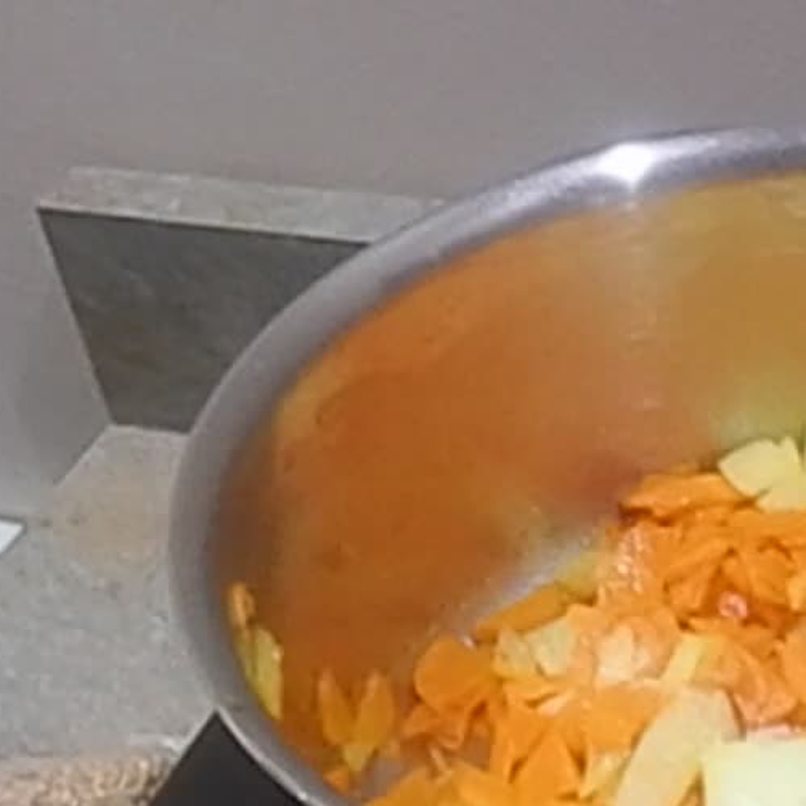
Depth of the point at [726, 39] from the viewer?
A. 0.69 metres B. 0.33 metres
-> A. 0.69 metres
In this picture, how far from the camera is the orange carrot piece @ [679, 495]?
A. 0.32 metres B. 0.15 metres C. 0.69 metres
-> C. 0.69 metres
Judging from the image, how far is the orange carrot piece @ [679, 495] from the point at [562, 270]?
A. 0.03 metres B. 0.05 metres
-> B. 0.05 metres
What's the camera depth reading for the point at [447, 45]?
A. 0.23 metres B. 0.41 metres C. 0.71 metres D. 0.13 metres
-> C. 0.71 metres
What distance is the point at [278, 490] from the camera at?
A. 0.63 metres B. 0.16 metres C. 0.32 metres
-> A. 0.63 metres
